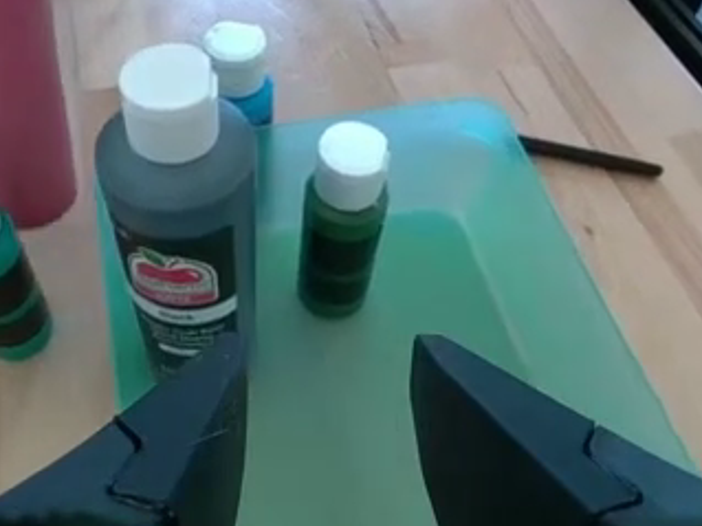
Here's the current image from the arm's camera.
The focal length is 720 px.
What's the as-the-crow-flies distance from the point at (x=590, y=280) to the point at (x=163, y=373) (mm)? 215 mm
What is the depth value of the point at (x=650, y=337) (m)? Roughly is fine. 0.35 m
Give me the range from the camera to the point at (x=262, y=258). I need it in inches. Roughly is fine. 14 in
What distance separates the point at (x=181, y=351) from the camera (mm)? 268 mm
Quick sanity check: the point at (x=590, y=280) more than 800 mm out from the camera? No
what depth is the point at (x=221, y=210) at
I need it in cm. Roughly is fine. 21 cm
